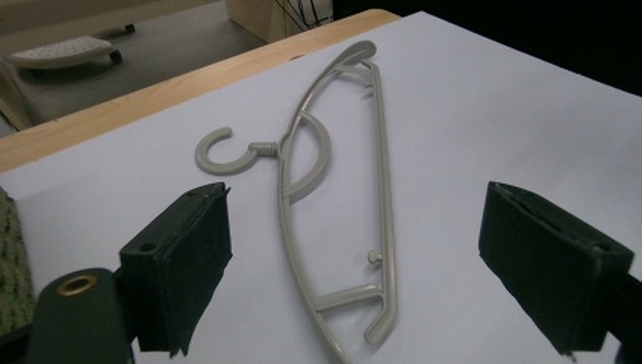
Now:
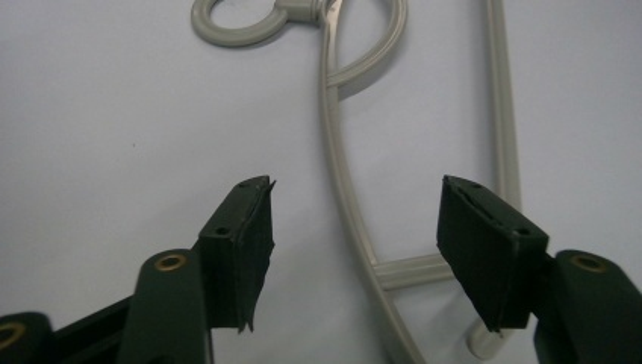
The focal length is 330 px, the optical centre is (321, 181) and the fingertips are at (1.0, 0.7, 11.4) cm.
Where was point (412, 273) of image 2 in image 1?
[334, 300]
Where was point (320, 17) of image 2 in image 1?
[277, 153]
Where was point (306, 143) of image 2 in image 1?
[271, 232]
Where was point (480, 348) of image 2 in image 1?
[370, 336]
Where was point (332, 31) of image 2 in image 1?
[285, 161]
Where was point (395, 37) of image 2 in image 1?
[325, 160]
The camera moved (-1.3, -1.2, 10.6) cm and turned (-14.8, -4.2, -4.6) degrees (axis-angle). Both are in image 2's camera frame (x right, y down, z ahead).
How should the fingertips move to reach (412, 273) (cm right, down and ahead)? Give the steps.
In image 1: (334, 300)
Lens distortion: small
Corrected for the turn = (334, 300) rotated by (14.8, 4.2, 4.6) degrees = (351, 212)
Shift in x = 351 - 412 = -61 px
Pixels from centre = 351 - 321 = 30 px
Depth = (focal length × move right - pixels from centre × move ahead) / shift = (330 × (-1.3) - 30 × 10.6) / (-61) = (-429 - 318) / (-61) = -747 / (-61) = 12.2 cm
Right of the camera = (x - centre x) × depth / focal length = (412 - 321) × 12.2 / 330 = 3.4 cm
Down from the camera = (y - centre y) × depth / focal length = (273 - 181) × 12.2 / 330 = 3.4 cm
Offset = (right, down, depth) - fingertips = (3.4, 3.4, 12.2) - (1.0, 0.7, 11.4) = (2.4, 2.7, 0.8) cm
Is that point where the fingertips would close? no
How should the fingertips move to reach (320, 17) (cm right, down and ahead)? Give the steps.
In image 1: (277, 153)
Lens distortion: small
Corrected for the turn = (277, 153) rotated by (14.8, 4.2, 4.6) degrees = (306, 61)
Shift in y = 61 - 17 = 44 px
Pixels from centre = 61 - 181 = -120 px
Depth = (focal length × move down - pixels from centre × move ahead) / shift = (330 × (-1.2) - (-120) × 10.6) / 44 = (-396 - (-1272)) / 44 = 876 / 44 = 19.9 cm
Right of the camera = (x - centre x) × depth / focal length = (320 - 321) × 19.9 / 330 = -0.1 cm
Down from the camera = (y - centre y) × depth / focal length = (17 - 181) × 19.9 / 330 = -9.9 cm
Offset = (right, down, depth) - fingertips = (-0.1, -9.9, 19.9) - (1.0, 0.7, 11.4) = (-1.1, -10.6, 8.5) cm
Is that point where the fingertips would close? no
